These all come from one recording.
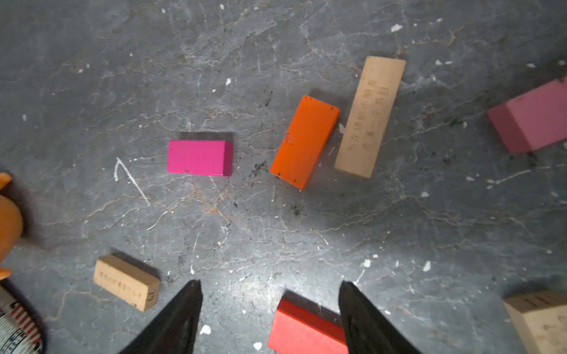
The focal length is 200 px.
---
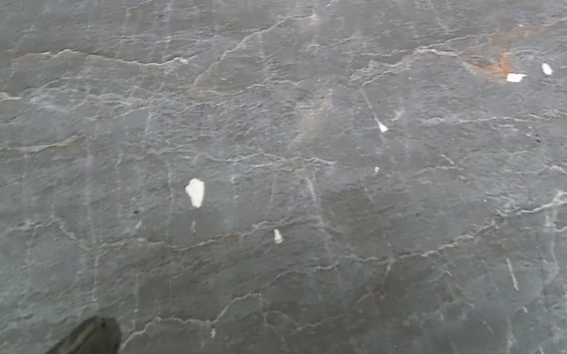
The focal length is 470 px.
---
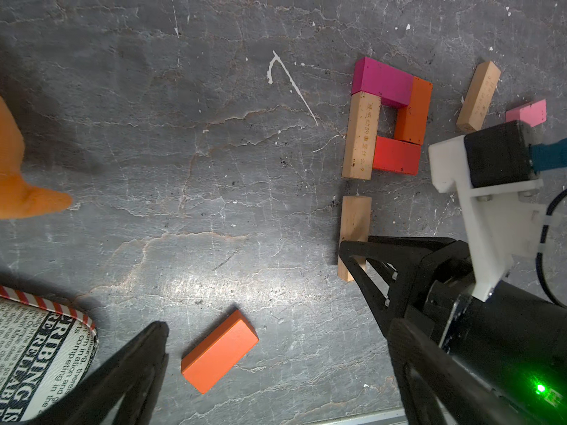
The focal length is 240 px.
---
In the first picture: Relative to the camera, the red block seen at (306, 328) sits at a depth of 144 mm.
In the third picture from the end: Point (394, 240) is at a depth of 141 mm.
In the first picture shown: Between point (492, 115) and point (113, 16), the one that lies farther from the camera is point (113, 16).
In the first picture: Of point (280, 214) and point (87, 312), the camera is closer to point (280, 214).
